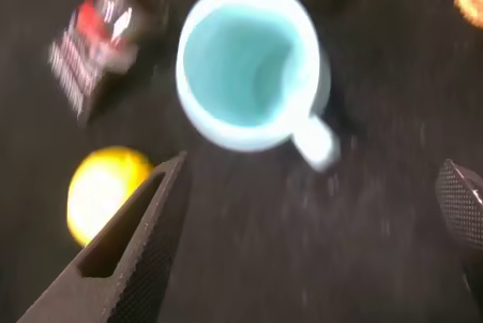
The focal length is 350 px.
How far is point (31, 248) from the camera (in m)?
0.357
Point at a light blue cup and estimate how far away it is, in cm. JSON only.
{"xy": [229, 108], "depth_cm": 20.9}
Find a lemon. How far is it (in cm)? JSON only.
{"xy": [115, 169], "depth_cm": 27.0}
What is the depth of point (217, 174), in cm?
29.8
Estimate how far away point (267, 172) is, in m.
0.288
